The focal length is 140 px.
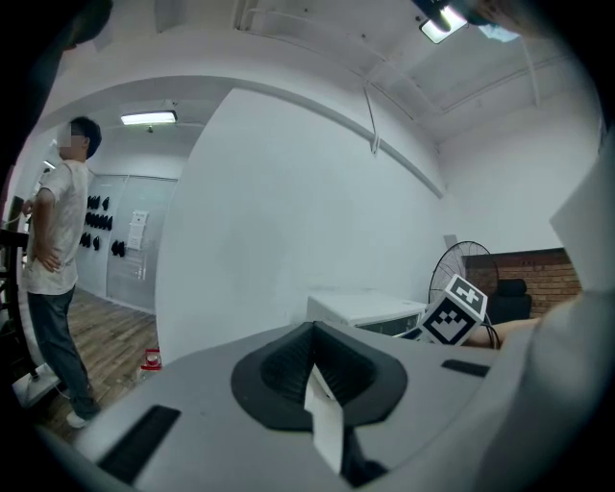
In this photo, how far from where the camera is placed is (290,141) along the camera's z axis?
65.7cm

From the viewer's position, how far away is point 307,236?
65.1 centimetres

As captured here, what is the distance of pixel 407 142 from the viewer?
1.072 metres

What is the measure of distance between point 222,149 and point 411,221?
4.342 ft

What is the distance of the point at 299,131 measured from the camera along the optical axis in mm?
681

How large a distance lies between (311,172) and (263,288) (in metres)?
0.598

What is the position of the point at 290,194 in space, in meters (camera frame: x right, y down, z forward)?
(-0.085, -0.242, 0.636)

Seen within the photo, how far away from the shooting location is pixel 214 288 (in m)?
0.486

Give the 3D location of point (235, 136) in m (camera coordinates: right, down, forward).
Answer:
(-0.352, -0.531, 0.552)

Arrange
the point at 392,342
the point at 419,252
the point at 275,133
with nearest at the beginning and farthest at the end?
the point at 392,342 → the point at 275,133 → the point at 419,252

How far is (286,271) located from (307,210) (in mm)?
293

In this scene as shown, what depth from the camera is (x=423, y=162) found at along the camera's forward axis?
1152 mm

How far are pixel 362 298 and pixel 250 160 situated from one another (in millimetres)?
784

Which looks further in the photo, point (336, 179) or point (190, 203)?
point (336, 179)

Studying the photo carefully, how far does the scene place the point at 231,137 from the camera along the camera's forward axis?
0.543 metres

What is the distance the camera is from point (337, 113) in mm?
751

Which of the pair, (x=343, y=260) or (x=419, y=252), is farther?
(x=419, y=252)

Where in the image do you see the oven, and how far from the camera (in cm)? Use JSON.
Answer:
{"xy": [370, 309], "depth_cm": 39.8}
